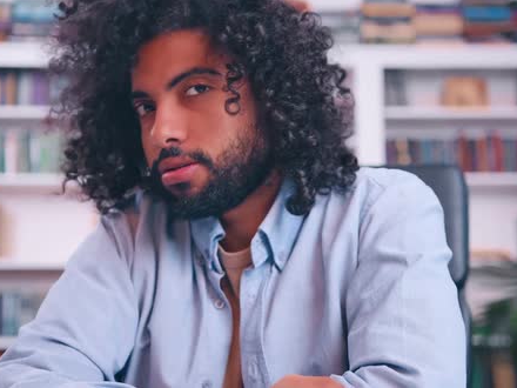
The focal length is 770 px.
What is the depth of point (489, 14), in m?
3.746
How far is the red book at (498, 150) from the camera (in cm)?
369.7
